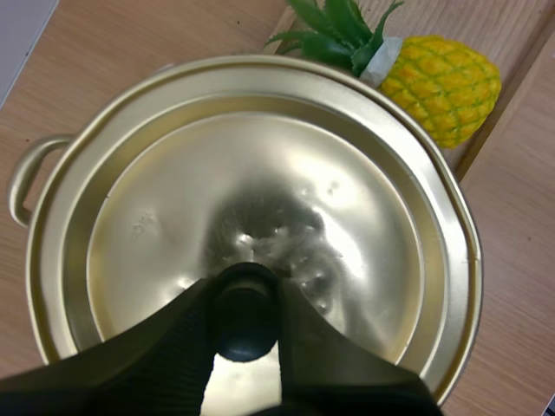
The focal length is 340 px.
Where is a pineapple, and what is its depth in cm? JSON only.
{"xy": [446, 84], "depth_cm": 17.2}
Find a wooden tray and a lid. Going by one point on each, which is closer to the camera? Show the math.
Wooden tray: at (509, 30), depth ≈ 22.7 cm
Lid: at (269, 160), depth ≈ 13.3 cm
Comparison: 13.3 < 22.7
Answer: lid
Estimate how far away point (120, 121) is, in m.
0.13
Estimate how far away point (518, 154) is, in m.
0.24
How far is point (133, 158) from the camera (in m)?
0.13
